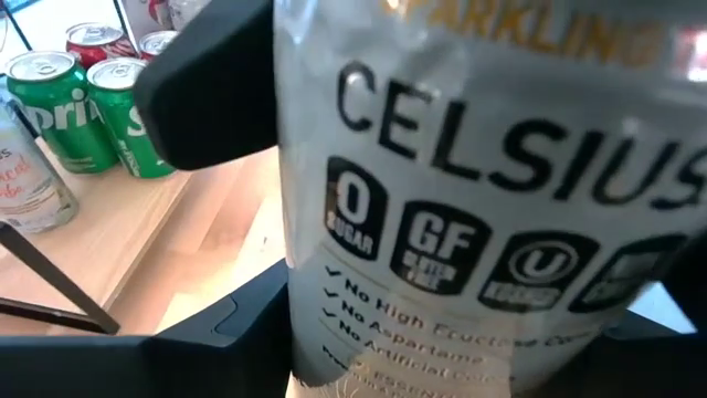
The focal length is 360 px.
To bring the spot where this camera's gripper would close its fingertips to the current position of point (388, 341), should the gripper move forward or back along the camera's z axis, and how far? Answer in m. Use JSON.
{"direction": "back", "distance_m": 0.049}

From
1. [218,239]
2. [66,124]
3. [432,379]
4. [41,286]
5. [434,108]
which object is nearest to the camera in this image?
[434,108]

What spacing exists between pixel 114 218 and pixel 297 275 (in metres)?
0.401

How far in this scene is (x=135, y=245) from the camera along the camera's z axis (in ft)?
1.197

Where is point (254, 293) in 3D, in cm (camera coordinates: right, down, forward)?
(-2.2, 1.9, 7.5)

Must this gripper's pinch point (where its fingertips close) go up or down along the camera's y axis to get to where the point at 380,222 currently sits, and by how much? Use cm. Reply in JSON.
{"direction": "up", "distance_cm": 1.6}

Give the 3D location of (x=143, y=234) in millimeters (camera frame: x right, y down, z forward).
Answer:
(-225, 34, 374)

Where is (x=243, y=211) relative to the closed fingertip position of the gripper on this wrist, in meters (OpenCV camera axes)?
(-0.158, -0.008, 0.358)

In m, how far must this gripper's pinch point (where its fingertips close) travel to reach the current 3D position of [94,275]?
0.350

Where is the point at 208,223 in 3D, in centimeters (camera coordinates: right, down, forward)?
(-18.6, 2.6, 44.7)

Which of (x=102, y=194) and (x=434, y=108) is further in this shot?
(x=102, y=194)

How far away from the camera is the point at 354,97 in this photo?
43 mm

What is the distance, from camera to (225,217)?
0.457m

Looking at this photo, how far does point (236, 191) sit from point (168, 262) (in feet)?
0.418

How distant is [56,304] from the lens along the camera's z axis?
31.6cm

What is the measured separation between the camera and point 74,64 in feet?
1.092

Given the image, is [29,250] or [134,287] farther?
[134,287]

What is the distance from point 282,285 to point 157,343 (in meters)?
0.042

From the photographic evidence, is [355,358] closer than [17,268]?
Yes

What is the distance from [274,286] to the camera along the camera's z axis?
79 mm

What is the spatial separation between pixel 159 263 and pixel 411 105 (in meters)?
0.436

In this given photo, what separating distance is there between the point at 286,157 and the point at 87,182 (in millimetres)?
460

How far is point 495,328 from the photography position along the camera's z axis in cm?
5.4

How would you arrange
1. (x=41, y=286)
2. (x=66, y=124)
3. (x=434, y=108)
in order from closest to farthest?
(x=434, y=108), (x=41, y=286), (x=66, y=124)

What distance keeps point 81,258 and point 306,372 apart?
37.2 centimetres

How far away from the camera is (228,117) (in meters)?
0.060

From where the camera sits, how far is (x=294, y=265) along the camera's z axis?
68 millimetres
